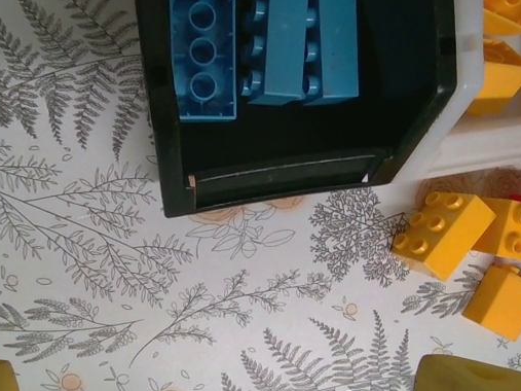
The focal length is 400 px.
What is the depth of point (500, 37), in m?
0.236
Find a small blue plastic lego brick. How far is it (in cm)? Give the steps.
Location: (276, 23)
Edge pixels: (251, 41), (305, 44)
Size in the image = √((305 − 251)² + (44 − 41)²) = 54 px
Actual size ≈ 2.6 cm
Depth = focal length × actual size ÷ size in the image = 400 × 2.6 ÷ 54 = 19.3 cm
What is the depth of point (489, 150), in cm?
20.8
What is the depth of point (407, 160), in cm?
19.4
